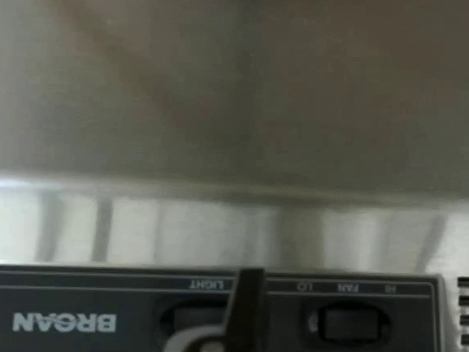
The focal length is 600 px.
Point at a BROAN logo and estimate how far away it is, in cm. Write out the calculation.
Pixel: (63, 322)
Edges: (13, 321), (115, 324)
Size in the image = √((115 − 13)² + (324 − 321)²) = 102 px
Physical size ≈ 2.9 cm
Depth = focal length × physical size / size in the image = 600 × 2.9 / 102 = 17.1 cm
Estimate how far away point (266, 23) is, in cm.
14.2
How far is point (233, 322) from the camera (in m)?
0.127
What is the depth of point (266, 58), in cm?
15.1
